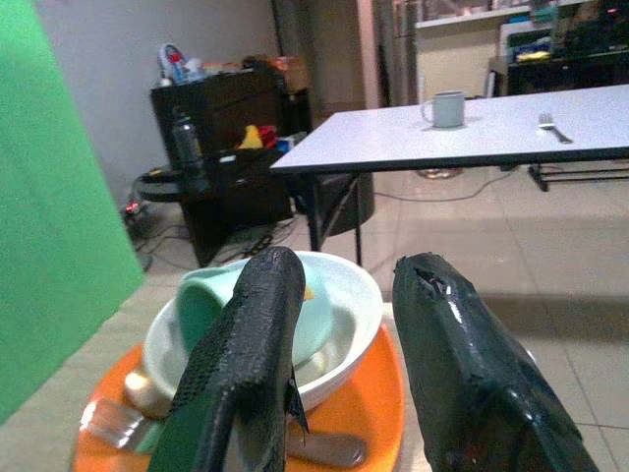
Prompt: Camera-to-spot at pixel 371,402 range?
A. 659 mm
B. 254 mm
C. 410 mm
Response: B.

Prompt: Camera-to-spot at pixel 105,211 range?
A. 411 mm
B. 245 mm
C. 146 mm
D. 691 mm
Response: A.

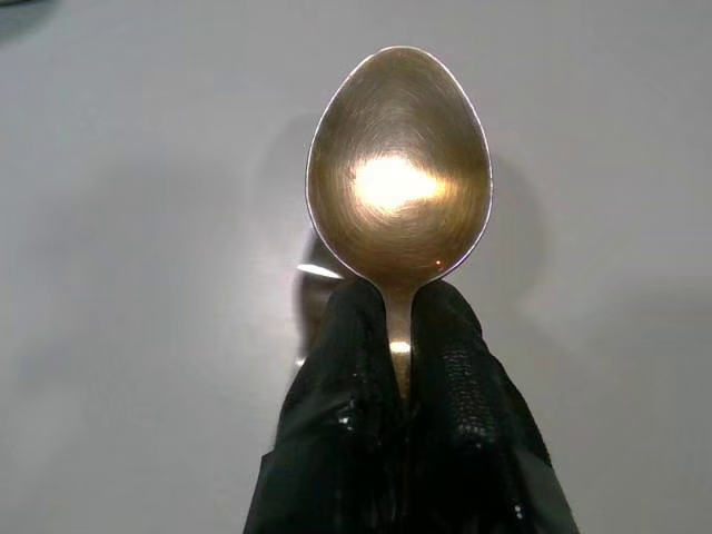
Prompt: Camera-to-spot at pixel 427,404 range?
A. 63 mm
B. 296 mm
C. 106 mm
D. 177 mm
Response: A.

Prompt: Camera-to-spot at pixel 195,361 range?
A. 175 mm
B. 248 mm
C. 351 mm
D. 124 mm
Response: D.

